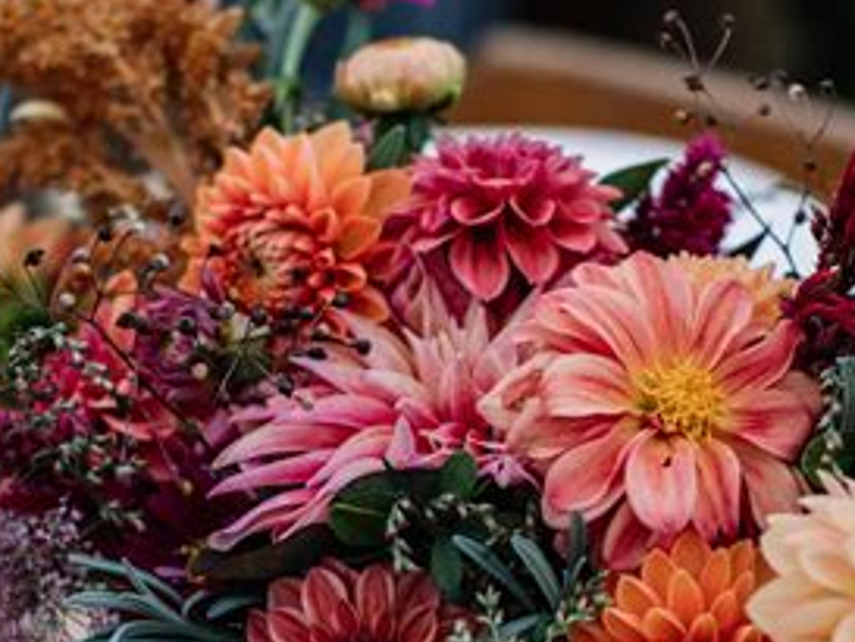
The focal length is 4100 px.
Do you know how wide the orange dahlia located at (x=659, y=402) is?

8 cm

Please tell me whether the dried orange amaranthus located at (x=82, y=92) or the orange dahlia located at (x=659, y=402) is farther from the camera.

The dried orange amaranthus

